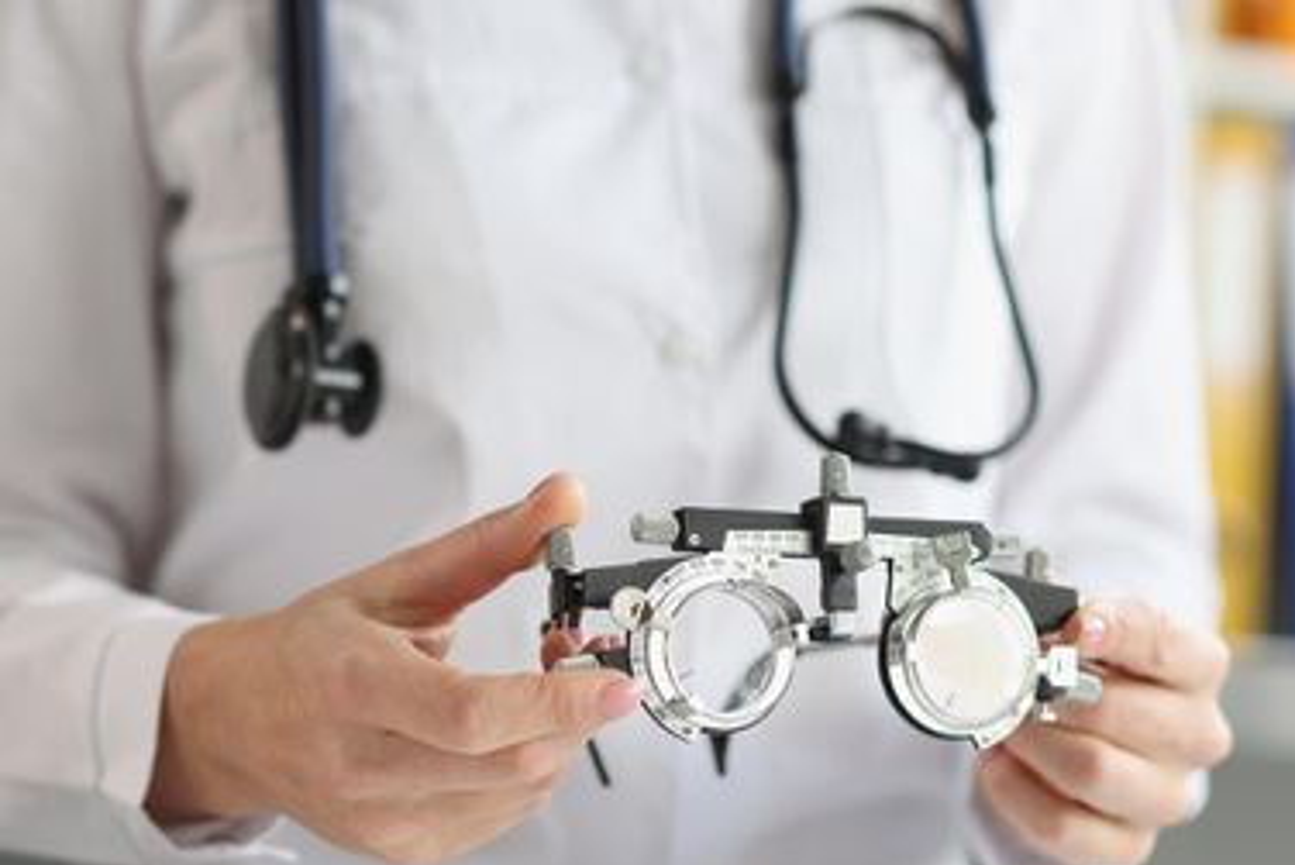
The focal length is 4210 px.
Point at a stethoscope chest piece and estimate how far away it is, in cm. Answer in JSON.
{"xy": [308, 373], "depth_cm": 149.2}
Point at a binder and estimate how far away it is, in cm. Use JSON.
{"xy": [1238, 353], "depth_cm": 230.2}
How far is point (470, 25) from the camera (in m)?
1.57
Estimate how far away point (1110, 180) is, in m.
1.74
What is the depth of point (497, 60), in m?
1.58
